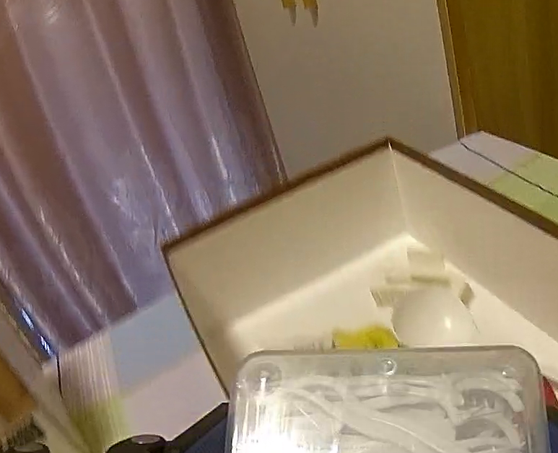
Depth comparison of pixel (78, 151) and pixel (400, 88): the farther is pixel (78, 151).
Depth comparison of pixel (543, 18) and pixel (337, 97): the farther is pixel (337, 97).
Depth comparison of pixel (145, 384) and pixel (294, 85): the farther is pixel (294, 85).
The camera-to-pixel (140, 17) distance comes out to 1236 mm.
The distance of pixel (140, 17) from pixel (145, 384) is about 1021 mm.
